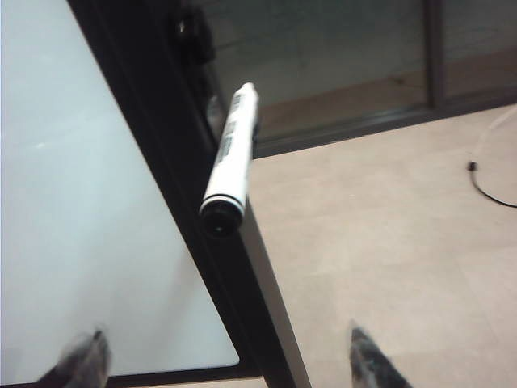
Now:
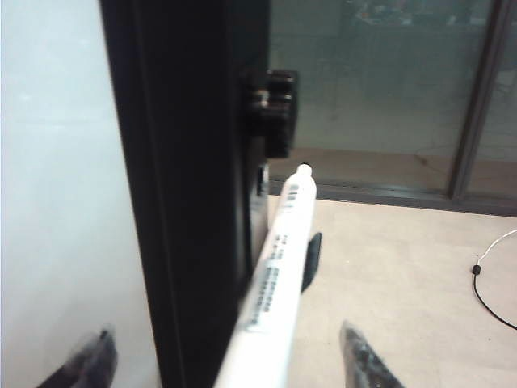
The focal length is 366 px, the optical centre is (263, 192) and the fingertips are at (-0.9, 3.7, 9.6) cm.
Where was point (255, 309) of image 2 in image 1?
[220, 156]
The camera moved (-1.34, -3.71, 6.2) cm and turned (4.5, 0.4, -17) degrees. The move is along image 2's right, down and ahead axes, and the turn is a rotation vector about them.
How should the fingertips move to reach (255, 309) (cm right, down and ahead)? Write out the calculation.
In image 1: (220, 156)
Lens distortion: small
With the camera's turn undone = (220, 156) rotated by (-4.5, -0.4, 17) degrees = (226, 173)
Shift in y = 173 - 309 = -136 px
Pixels from centre = 173 - 192 = -19 px
Depth = (focal length * move down - pixels from centre * move ahead) / shift = (366 * (-3.71) - (-19) * 6.2) / (-136) = (-1357.86 - (-117.8)) / (-136) = -1240.06 / (-136) = 9.1 cm
Right of the camera = (x - centre x) * depth / focal length = (255 - 263) * 9.1 / 366 = -0.2 cm
Down from the camera = (y - centre y) * depth / focal length = (309 - 192) * 9.1 / 366 = 2.9 cm
From the fingertips = (right, down, depth) - fingertips = (-0.2, 2.9, 9.1) - (-0.9, 3.7, 9.6) = (0.7, -0.8, -0.5) cm
Between the fingers? yes
